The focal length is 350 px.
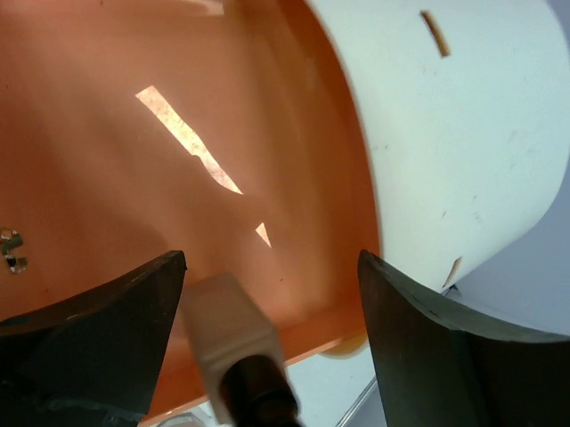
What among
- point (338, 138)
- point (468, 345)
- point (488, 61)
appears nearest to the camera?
point (468, 345)

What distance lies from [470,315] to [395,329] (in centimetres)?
2.2

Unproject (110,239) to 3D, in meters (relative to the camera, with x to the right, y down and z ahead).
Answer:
(-0.078, 0.009, 0.156)

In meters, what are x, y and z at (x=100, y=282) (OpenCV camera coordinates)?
(-0.083, 0.028, 0.155)

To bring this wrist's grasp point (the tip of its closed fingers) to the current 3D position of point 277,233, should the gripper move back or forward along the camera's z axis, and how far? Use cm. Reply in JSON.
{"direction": "forward", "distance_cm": 4.8}

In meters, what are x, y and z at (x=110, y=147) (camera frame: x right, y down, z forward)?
(-0.077, -0.032, 0.152)

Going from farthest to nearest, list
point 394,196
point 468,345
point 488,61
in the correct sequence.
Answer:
point 488,61
point 394,196
point 468,345

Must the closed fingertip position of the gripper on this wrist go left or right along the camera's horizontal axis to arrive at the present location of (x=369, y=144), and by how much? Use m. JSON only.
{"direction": "right", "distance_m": 0.037}

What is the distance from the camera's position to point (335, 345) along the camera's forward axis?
0.20m

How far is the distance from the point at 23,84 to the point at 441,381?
0.567 ft

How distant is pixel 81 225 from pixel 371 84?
0.13 meters

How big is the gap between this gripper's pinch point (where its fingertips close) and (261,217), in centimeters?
4.6

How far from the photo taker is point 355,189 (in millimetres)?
198

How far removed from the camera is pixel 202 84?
16.4 cm

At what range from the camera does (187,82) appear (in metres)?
0.16

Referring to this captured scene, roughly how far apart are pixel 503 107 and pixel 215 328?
0.541 ft

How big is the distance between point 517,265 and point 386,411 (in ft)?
1.48

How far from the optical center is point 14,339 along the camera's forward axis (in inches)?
2.16

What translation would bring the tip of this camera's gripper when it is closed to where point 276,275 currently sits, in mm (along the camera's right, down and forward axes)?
(1, 16, 51)

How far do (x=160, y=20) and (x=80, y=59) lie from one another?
3.8cm

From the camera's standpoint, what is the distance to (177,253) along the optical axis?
0.14m

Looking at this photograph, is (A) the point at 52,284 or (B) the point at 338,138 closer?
(A) the point at 52,284

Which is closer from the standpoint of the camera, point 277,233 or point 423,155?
point 423,155

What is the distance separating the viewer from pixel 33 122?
0.14 metres

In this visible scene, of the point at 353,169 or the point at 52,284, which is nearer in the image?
the point at 52,284

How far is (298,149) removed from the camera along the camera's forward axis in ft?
0.63

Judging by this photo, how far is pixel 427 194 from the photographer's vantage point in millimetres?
143
